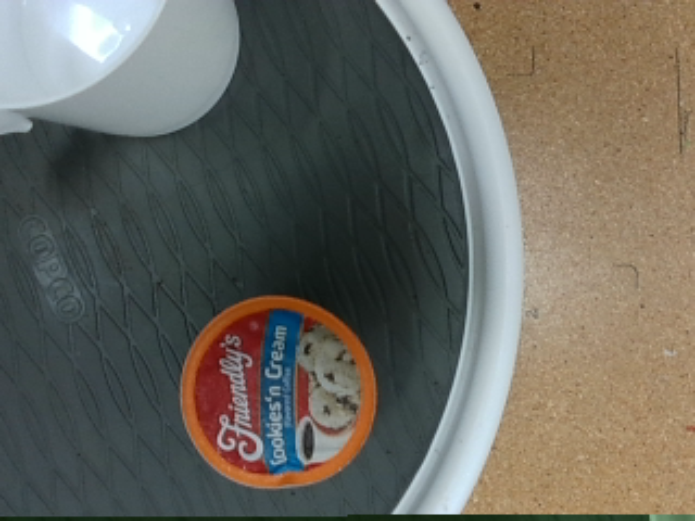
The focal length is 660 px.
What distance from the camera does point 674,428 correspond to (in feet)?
1.303

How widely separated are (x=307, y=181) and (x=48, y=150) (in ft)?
0.275

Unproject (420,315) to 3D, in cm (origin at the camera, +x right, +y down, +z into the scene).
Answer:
(2.0, 1.8, 21.5)

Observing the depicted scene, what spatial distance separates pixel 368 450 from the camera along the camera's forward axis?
0.216 meters

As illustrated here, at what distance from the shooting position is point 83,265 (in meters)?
0.217

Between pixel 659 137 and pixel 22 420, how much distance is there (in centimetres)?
35.5

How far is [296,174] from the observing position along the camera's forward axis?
21.5cm

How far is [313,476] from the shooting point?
0.568 ft

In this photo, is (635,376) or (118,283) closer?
(118,283)

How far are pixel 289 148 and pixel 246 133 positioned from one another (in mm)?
15

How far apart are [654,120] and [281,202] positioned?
271 millimetres

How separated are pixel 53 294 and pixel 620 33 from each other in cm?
33.5

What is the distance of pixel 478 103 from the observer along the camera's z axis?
8.04 inches

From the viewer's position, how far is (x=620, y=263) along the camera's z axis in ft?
1.288

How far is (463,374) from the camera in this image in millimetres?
213

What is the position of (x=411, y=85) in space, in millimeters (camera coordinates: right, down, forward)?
(17, -56, 214)

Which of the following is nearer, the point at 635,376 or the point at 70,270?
the point at 70,270

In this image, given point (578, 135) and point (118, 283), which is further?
point (578, 135)

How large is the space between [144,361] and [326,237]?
0.072 m

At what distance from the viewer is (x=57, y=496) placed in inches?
8.65

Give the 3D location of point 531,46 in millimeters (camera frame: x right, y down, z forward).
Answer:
(100, -124, 388)
